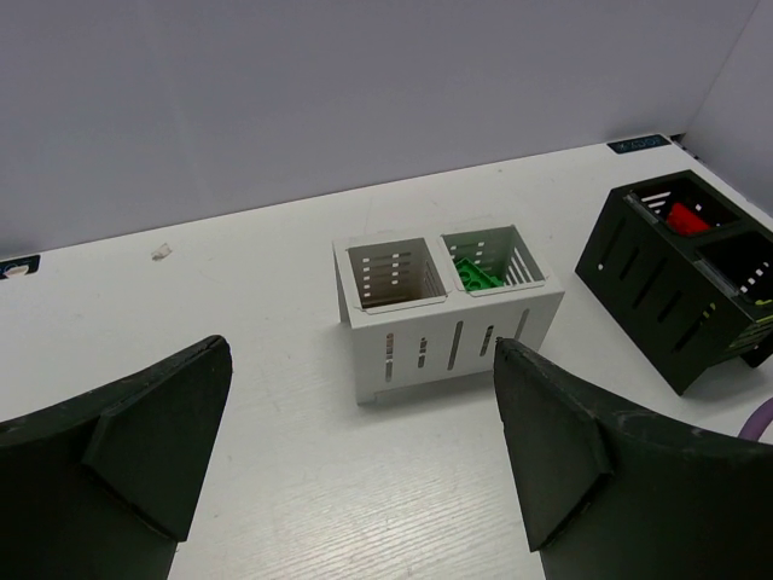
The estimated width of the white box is 18.8 centimeters.
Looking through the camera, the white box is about 40.6 centimeters away.
